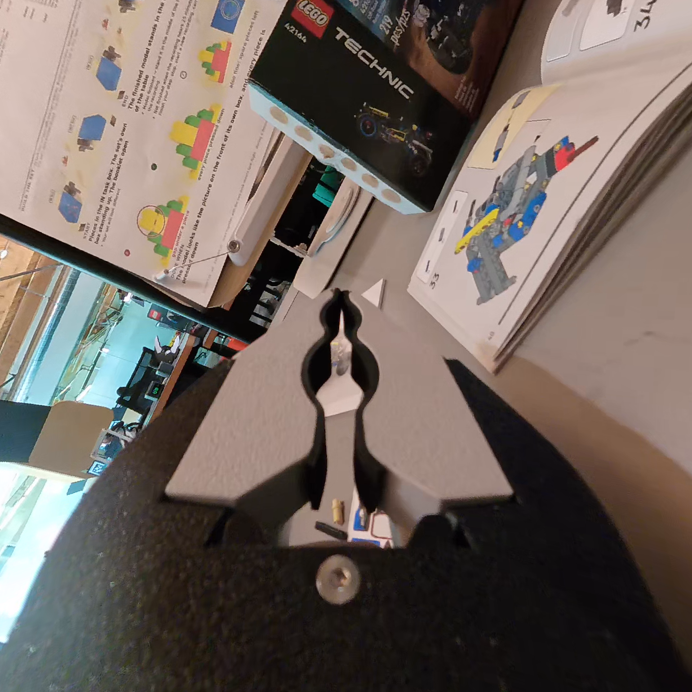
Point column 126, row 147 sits 0.337 m from the camera.
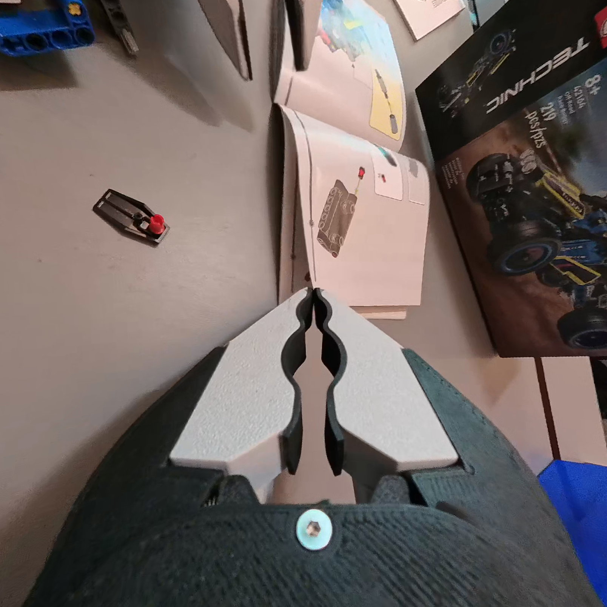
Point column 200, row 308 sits 0.149 m from the camera.
